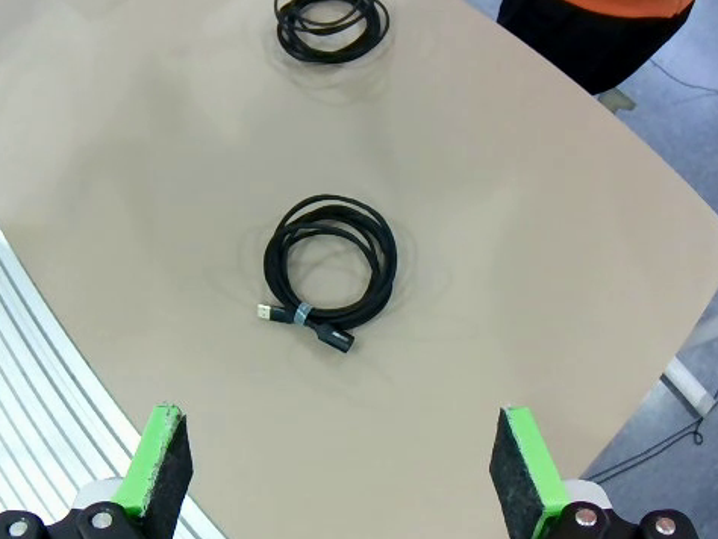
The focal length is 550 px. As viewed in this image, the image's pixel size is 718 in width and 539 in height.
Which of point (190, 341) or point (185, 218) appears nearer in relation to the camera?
point (190, 341)

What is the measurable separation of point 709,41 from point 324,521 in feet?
6.860

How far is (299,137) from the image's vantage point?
575 mm

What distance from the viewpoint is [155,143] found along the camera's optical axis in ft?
1.903

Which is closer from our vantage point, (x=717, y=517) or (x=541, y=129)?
(x=541, y=129)

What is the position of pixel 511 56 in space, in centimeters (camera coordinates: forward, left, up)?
(60.0, -18.0, 24.8)

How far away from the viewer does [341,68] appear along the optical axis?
23.63 inches

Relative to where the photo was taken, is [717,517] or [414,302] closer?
[414,302]

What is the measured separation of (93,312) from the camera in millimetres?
524

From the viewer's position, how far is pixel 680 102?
5.173ft

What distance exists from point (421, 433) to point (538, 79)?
0.409 m

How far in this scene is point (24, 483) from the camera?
0.608 metres

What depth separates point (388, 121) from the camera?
0.577 meters

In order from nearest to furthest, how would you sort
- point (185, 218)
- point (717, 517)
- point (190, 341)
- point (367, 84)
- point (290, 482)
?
point (290, 482) → point (190, 341) → point (185, 218) → point (367, 84) → point (717, 517)

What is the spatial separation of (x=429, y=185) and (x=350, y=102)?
13.0 centimetres

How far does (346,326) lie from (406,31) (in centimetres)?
35.9

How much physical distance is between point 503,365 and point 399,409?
0.346 ft

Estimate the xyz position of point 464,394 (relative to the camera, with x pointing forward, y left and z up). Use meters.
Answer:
(0.492, -0.097, -0.113)

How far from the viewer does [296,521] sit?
462 millimetres

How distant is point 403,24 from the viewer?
0.618 meters

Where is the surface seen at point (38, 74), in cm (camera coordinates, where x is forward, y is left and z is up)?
(62.4, 42.5, 26.4)

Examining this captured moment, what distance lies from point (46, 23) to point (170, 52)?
0.237 m

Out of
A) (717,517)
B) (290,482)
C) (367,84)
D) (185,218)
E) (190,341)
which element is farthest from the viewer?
(717,517)
